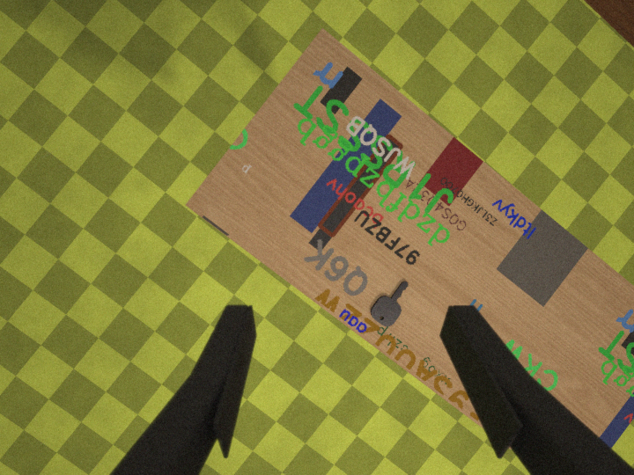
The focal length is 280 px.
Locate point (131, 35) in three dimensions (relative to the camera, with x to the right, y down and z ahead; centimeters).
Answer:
(-16.3, -17.8, 24.6)

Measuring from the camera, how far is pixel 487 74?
0.264 meters

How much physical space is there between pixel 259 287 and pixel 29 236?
0.206 meters

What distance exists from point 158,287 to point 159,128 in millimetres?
143

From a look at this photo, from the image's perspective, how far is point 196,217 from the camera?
25.3 cm

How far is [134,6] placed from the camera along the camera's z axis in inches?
9.64

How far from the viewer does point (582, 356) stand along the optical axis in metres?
0.278

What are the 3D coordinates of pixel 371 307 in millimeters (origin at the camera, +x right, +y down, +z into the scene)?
(51, 66, 264)

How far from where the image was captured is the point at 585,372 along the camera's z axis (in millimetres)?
278

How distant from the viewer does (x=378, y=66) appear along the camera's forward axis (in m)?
0.258

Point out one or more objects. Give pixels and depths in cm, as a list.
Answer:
- key [388,307]: 26.2 cm

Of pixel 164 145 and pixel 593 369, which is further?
pixel 593 369

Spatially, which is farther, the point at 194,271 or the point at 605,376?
the point at 605,376

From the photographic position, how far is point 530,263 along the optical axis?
0.891 ft

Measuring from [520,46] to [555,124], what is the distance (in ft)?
0.267

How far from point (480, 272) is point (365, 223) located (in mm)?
121

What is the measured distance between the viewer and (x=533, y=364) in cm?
27.5
